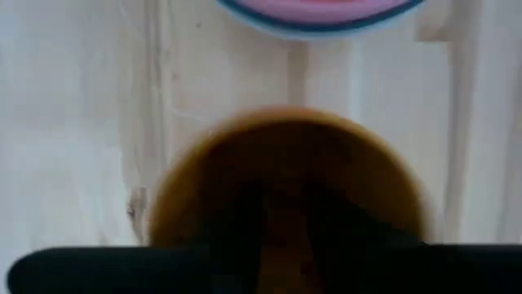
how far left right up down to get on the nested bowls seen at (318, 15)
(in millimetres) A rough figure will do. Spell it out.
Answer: Right by twelve millimetres, up by sixty-seven millimetres.
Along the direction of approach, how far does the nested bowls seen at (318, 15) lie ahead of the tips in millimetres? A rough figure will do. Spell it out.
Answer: Sixteen millimetres.
